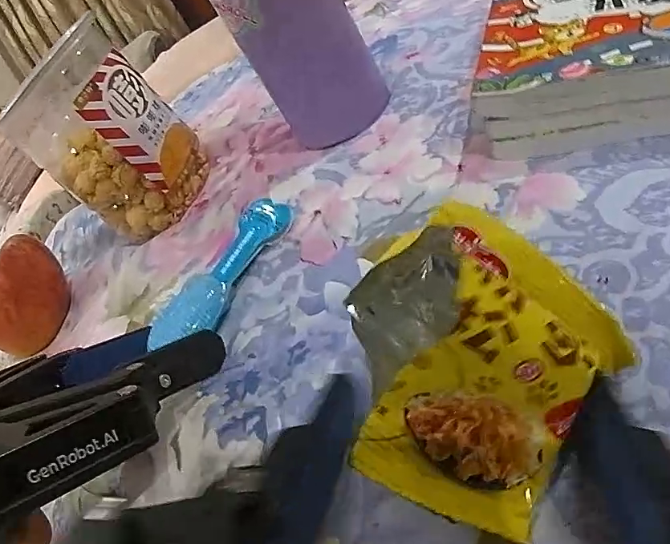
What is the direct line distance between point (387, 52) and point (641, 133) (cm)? 21.8 cm.
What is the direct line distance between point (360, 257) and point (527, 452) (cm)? 11.4 cm.
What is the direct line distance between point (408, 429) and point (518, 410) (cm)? 2.3 cm.
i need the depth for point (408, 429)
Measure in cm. 9.9 cm.
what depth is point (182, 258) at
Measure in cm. 28.1 cm.
